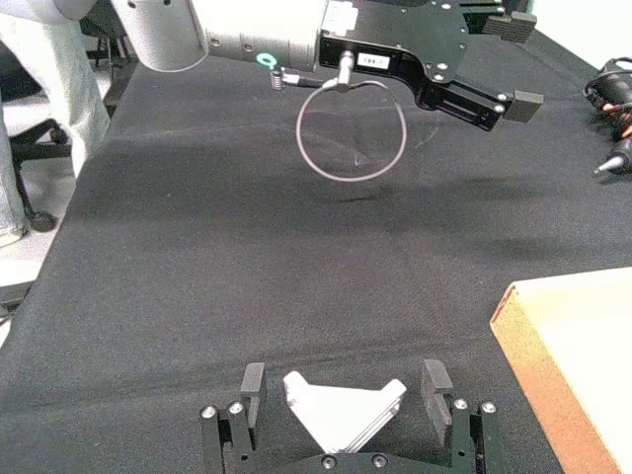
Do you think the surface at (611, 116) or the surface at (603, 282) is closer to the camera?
surface at (603, 282)
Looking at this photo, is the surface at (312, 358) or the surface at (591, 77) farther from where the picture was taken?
surface at (591, 77)
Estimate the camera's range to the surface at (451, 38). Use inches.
10
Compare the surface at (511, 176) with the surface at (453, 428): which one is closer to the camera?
surface at (453, 428)
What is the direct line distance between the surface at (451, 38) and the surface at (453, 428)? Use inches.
9
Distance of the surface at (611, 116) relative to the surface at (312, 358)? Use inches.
15
